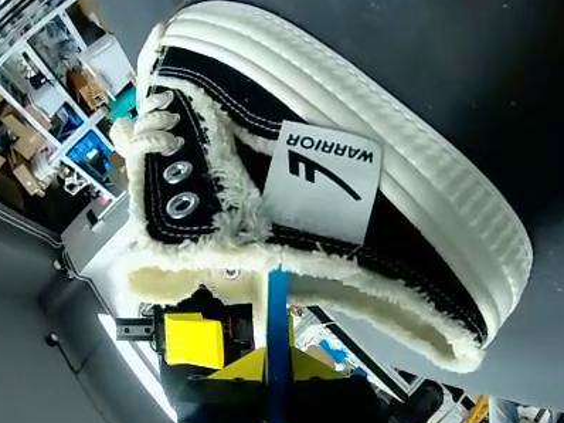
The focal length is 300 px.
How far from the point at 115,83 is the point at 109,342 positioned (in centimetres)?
261.9

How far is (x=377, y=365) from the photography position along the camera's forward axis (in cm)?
118.7

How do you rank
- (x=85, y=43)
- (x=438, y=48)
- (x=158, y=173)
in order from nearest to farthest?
(x=438, y=48)
(x=158, y=173)
(x=85, y=43)

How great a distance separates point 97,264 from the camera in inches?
114.58

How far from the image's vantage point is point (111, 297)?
114.17 inches

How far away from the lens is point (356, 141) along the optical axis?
0.308ft

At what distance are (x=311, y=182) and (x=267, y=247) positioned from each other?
1.00 inches

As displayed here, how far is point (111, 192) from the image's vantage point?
289.8 cm

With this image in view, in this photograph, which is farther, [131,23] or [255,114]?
[131,23]

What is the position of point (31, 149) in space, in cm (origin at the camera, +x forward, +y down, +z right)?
(173.4, -54.8, -199.8)

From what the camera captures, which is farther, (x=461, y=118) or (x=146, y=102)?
(x=146, y=102)

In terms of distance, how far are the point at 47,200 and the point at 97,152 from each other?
34.44 inches

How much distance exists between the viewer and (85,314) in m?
2.629

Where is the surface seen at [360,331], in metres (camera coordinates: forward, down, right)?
(0.529, 0.229, 0.154)

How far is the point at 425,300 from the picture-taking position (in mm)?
82

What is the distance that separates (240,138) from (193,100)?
3.3cm

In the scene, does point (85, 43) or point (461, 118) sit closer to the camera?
point (461, 118)

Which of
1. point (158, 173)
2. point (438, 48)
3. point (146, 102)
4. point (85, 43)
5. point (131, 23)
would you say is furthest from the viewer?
point (85, 43)

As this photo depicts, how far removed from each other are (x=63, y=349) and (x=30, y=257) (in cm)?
105.2

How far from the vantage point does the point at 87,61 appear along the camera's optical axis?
1.073m

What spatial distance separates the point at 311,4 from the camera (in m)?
0.097

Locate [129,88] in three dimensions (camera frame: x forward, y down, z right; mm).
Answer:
(1350, -672, -803)

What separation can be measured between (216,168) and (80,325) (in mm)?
3509
